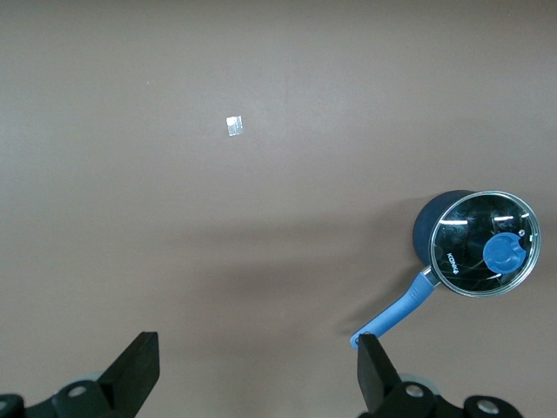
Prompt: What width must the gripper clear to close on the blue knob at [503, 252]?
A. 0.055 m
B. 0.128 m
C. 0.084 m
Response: A. 0.055 m

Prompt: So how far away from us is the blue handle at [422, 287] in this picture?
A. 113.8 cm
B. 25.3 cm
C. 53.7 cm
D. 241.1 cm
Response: C. 53.7 cm

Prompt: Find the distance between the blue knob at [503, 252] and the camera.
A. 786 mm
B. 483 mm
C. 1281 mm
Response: B. 483 mm

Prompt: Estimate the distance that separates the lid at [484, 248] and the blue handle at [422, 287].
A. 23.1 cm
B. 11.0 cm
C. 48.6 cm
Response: B. 11.0 cm

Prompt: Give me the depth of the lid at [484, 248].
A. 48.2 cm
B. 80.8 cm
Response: A. 48.2 cm

